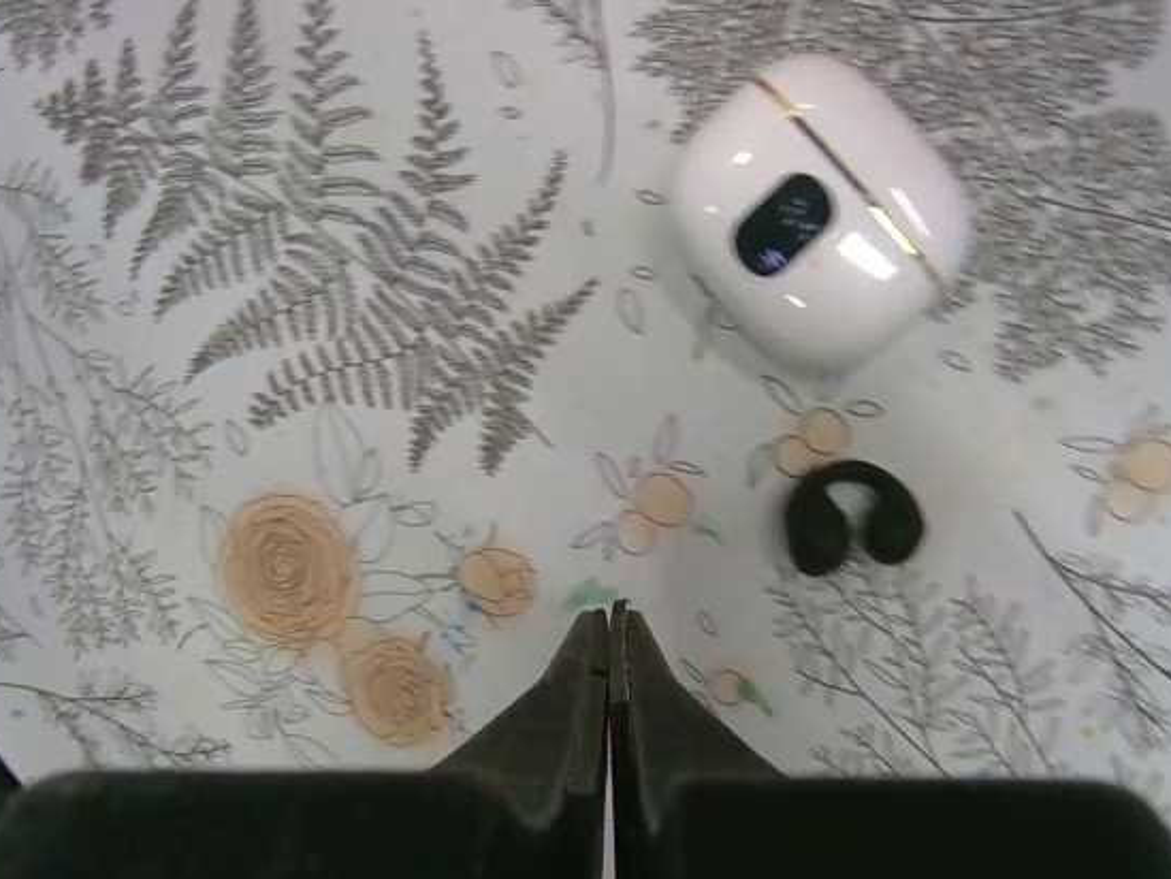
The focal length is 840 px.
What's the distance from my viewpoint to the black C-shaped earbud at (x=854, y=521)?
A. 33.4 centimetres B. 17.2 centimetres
B

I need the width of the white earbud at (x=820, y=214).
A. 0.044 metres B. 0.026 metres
A

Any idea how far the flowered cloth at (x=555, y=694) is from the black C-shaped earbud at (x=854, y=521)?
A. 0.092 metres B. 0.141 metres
A

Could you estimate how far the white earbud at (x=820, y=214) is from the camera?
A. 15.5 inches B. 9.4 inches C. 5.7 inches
C

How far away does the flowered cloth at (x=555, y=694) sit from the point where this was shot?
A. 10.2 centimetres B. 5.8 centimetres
A

